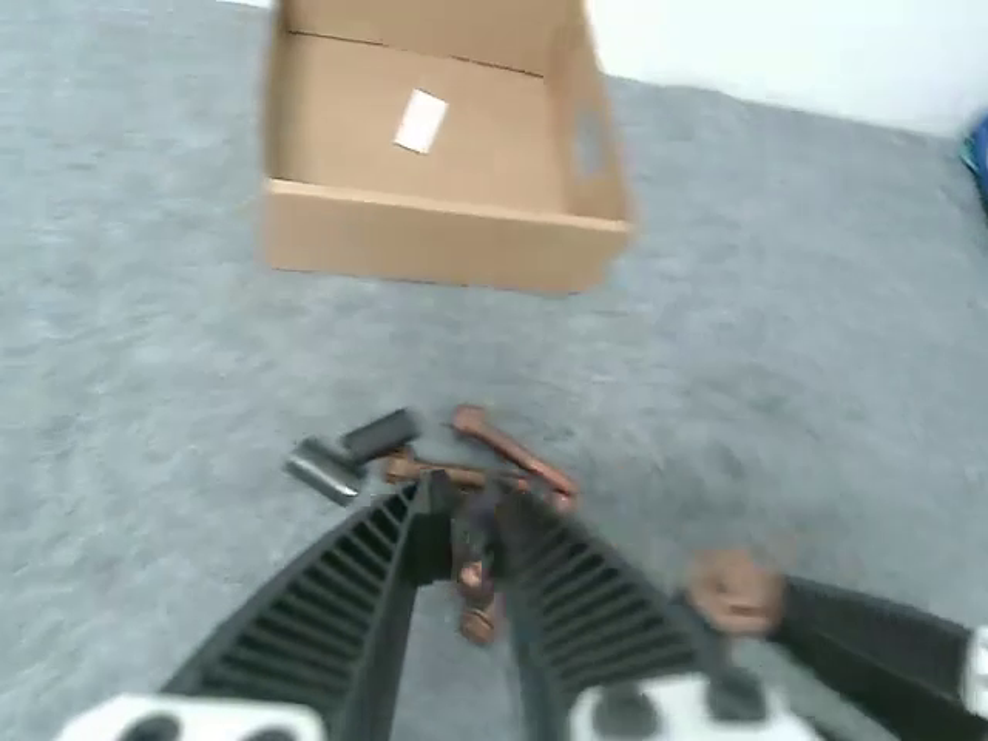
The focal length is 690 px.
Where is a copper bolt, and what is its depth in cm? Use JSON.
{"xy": [471, 423], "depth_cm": 35.6}
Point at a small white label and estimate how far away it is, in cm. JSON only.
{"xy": [423, 115], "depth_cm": 44.9}
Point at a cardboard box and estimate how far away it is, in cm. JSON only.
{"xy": [505, 85], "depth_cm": 48.2}
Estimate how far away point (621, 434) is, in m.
0.394
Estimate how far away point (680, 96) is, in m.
0.537
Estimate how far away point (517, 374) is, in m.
0.392
